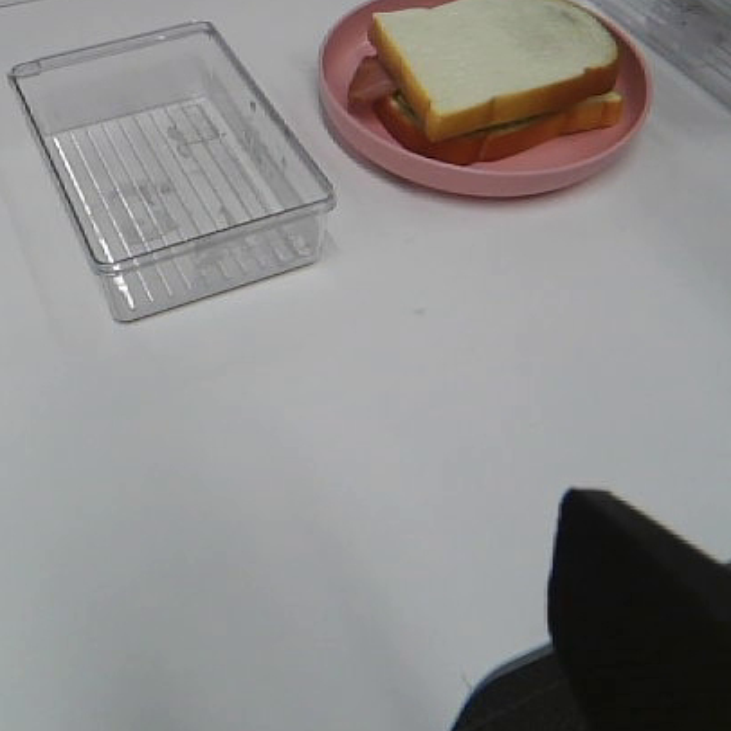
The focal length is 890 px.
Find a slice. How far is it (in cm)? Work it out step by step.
Location: (485, 60)
Edges: (396, 80), (604, 27)
Span in the image = √((604 − 396)² + (80 − 27)²) = 215 px
Actual span ≈ 14.1 cm
Distance from the camera = focal length × actual span ÷ span in the image = 890 × 14.1 ÷ 215 = 58.4 cm
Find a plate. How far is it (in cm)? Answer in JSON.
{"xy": [569, 159], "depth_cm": 54.8}
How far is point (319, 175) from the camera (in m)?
0.48
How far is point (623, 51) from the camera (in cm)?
58.6
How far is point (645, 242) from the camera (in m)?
0.51
